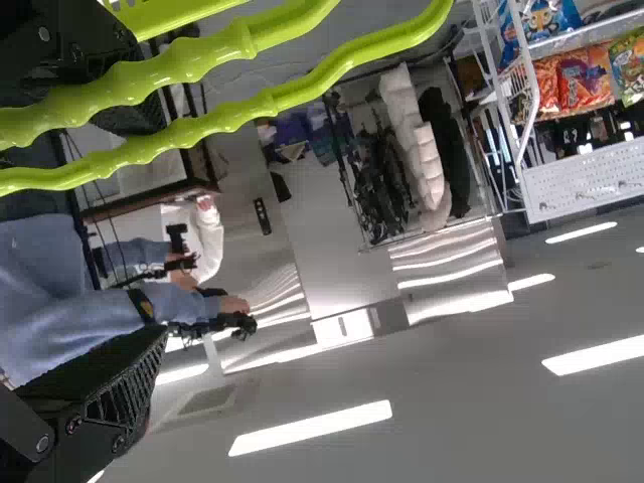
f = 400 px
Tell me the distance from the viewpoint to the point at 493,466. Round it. about 207 cm
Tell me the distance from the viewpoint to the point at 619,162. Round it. about 137 cm
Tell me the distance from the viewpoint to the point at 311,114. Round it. about 404 cm
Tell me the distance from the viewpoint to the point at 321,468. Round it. about 247 cm
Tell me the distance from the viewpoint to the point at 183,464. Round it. about 299 cm
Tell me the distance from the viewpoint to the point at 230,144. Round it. about 382 cm
